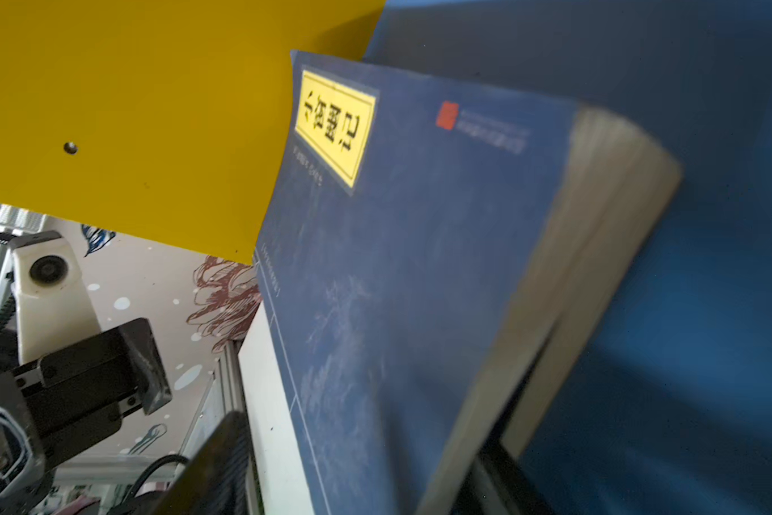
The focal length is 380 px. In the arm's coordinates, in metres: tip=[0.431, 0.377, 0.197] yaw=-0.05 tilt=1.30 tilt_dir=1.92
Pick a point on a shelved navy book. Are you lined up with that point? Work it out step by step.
Shelved navy book: pixel (397, 288)
Where the gripper would land, going straight down: (370, 430)
Error right in the image ~ 0.020 m
Error up in the image ~ 0.028 m
Image right, in the arm's axes = (cos(yaw), sin(yaw)) = (cos(-0.05), sin(-0.05)) = (0.999, -0.050)
Image up, in the arm's axes = (-sin(yaw), cos(yaw)) = (0.050, 0.999)
Move = error right * image right + error up * image up = 0.020 * (0.999, -0.050) + 0.028 * (0.050, 0.999) = (0.021, 0.027) m
Goal = tip + move = (0.431, 0.377) + (0.021, 0.027) = (0.452, 0.404) m
Length of the move = sqrt(0.021**2 + 0.027**2) = 0.034 m
Lined up (within 0.02 m)? 0.034 >= 0.02, so no
